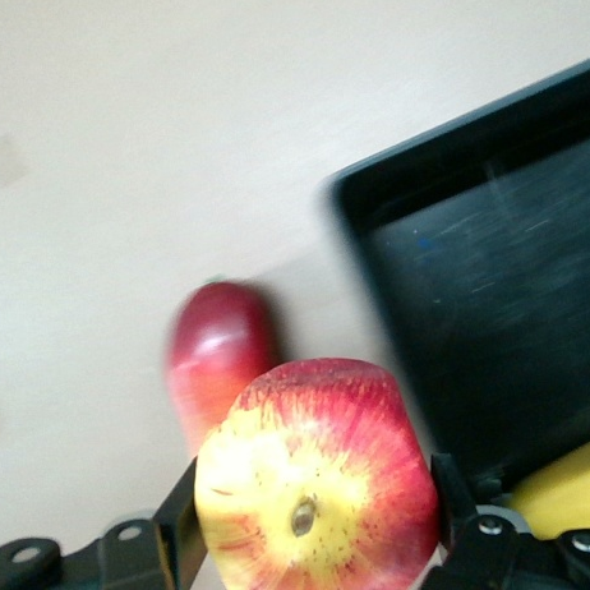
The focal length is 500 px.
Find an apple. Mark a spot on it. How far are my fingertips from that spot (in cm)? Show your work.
Where the fingertips would meet: pixel (326, 476), depth ≈ 16.4 cm
Apple: pixel (316, 493), depth ≈ 13.1 cm
Forward = object depth − fingertip depth = 13.1 − 16.4 = -3.3 cm
Right of the fingertips ≈ -0.1 cm
Down from the fingertips ≈ -0.8 cm
Total distance = √(forward² + right² + down²) = √((-3.3)² + (-0.1)² + (-0.8)²) = 3.4 cm
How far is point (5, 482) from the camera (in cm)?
35.4
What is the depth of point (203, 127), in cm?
30.6
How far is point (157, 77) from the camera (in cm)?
30.6
